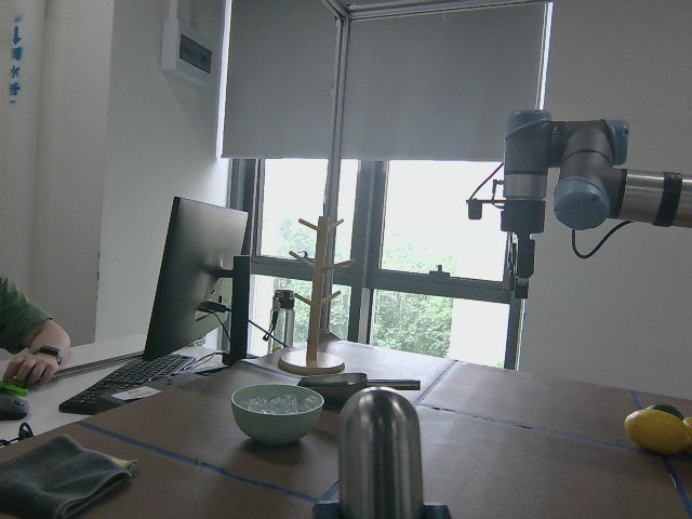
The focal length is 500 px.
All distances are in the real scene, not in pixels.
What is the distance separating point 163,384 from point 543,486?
749mm

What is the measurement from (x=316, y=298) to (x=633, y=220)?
64.6cm

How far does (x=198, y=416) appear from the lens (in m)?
0.790

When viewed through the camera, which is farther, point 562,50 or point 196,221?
point 562,50

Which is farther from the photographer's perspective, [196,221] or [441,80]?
[441,80]

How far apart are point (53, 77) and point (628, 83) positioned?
2501mm

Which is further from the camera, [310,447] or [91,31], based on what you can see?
[91,31]

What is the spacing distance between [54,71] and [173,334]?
1816 mm

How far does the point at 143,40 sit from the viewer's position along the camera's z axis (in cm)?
233.1

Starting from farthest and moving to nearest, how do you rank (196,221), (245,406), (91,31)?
(91,31) → (196,221) → (245,406)

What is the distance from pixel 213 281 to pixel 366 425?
1.094 meters

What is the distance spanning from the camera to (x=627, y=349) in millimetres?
2159

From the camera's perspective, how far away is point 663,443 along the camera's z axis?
76.8 cm

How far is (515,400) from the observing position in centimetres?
100.3

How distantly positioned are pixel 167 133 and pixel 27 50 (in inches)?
25.91

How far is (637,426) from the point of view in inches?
31.53

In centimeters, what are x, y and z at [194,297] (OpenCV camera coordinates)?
(-33.2, 7.7, 109.7)

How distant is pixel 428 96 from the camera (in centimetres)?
252.1

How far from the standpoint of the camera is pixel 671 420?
2.555 feet

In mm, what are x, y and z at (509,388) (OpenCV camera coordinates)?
(353, 273, 1089)

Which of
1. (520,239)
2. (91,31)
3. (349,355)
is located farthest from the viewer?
(91,31)

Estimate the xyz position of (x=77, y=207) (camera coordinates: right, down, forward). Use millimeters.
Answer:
(-1175, -242, 2192)

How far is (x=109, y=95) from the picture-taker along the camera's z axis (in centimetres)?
215.8
